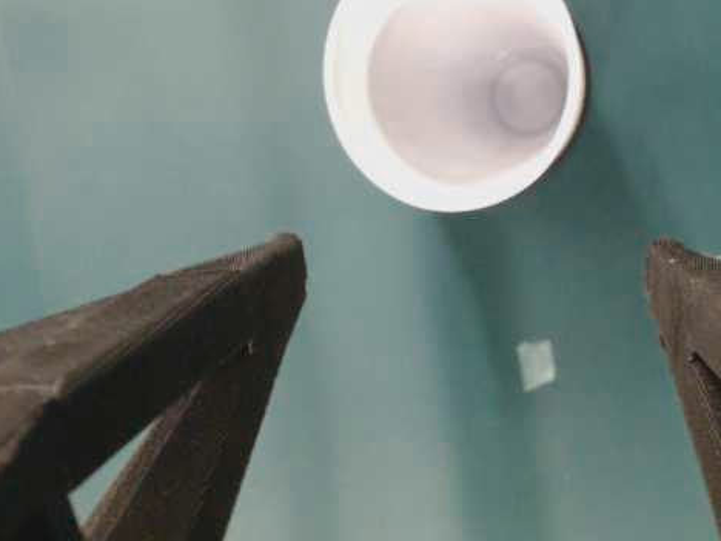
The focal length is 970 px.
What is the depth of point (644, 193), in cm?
35.5
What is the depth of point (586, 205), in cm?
35.7
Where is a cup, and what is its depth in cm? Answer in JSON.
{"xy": [458, 67], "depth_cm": 32.1}
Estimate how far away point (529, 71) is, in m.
0.34
